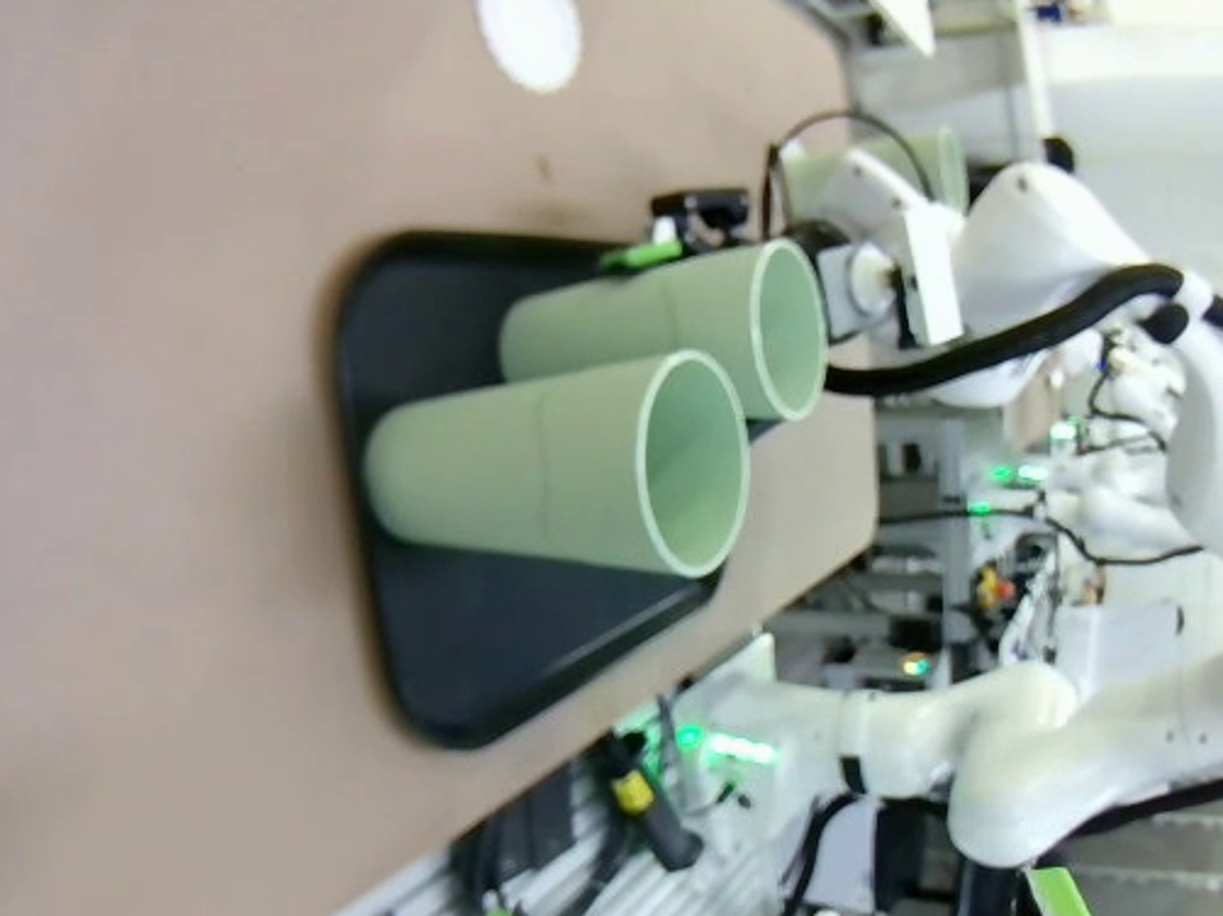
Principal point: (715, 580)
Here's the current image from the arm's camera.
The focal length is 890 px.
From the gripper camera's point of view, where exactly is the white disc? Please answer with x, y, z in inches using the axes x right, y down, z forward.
(-4.5, -13.4, 17.8)
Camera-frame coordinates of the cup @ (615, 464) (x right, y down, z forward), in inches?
(-1.4, -1.6, 12.0)
